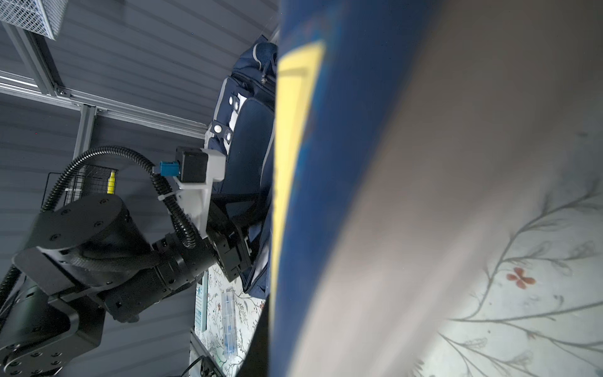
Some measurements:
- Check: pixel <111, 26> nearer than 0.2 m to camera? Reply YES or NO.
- NO.
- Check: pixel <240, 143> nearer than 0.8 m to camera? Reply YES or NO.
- YES.
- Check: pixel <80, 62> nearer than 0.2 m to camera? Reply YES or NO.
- NO.
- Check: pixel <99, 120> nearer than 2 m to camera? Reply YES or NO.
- YES.
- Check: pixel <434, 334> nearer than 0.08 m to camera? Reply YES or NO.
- NO.
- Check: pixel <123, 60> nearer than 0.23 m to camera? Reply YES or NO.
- NO.
